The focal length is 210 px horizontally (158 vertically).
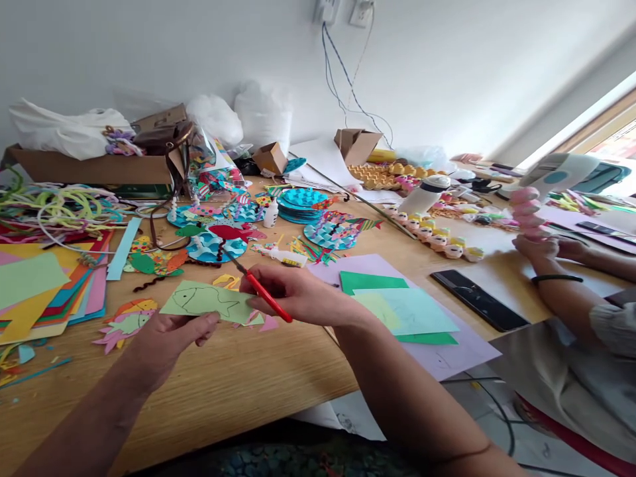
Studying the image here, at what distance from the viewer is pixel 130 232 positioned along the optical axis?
39.0 centimetres

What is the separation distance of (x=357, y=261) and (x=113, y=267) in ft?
1.712

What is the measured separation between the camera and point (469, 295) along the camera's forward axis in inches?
21.53

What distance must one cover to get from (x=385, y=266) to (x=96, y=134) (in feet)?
2.468

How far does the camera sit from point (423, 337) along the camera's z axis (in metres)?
0.402

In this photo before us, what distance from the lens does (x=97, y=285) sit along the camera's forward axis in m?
0.285

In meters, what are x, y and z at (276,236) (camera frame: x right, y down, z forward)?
(-0.111, -0.005, 0.540)

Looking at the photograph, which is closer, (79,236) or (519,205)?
(79,236)

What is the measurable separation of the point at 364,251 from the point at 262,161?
24.17 inches

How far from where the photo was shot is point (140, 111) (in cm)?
71.4

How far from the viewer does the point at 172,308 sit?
6.71 inches

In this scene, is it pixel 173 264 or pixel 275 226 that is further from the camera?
pixel 275 226

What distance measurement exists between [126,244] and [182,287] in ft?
1.132

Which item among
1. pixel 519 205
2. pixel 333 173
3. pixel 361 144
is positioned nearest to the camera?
pixel 519 205

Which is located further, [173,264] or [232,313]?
[173,264]

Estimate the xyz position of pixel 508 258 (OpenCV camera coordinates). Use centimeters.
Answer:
(53.7, 7.9, 76.7)

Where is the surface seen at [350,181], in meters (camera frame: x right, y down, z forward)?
(0.131, -0.326, 0.954)

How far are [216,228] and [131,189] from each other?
0.375 m

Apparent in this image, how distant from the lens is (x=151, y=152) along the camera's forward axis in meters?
0.420

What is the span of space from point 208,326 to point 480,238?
923mm

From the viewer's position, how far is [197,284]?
180 mm

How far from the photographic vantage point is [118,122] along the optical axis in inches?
15.99

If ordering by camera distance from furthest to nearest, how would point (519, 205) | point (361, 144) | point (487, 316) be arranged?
point (361, 144)
point (519, 205)
point (487, 316)
